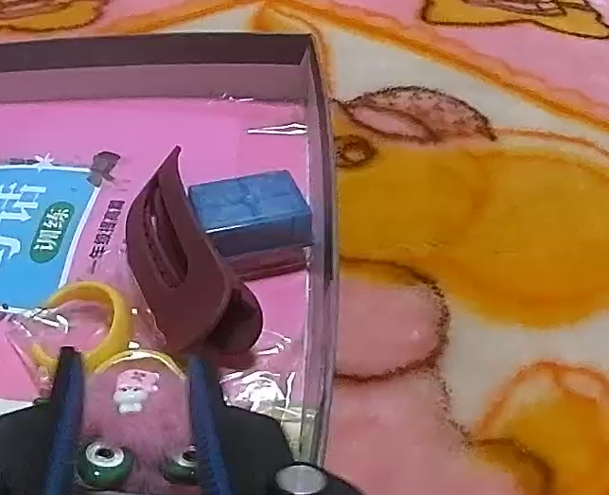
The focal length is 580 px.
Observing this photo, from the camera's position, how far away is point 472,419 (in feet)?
0.618

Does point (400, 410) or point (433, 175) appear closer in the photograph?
point (400, 410)

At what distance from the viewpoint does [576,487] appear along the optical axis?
17.0cm

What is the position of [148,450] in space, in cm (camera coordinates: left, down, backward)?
(3.6, 5.1, -13.4)

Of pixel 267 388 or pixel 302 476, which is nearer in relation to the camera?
pixel 302 476

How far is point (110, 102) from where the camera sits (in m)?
0.295

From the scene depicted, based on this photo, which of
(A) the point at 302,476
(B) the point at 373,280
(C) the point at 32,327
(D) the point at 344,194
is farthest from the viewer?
(D) the point at 344,194

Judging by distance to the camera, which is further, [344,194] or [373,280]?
[344,194]

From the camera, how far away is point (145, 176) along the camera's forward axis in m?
0.257

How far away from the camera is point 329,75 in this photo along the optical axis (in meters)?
0.322

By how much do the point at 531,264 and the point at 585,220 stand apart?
46 mm

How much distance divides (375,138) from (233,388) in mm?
153

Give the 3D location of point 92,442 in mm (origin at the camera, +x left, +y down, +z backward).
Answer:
(51, 50, -132)

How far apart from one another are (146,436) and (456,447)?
0.340 feet

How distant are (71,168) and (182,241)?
101 mm

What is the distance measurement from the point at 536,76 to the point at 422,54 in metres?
0.075

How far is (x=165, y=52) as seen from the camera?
284mm

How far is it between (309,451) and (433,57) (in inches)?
10.40

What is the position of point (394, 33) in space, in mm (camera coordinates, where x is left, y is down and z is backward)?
(-64, -135, -358)

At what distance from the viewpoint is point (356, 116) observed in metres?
0.297

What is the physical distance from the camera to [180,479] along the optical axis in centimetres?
13.3

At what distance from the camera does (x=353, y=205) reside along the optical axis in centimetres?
25.3

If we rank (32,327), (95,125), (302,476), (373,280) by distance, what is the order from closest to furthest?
1. (302,476)
2. (32,327)
3. (373,280)
4. (95,125)
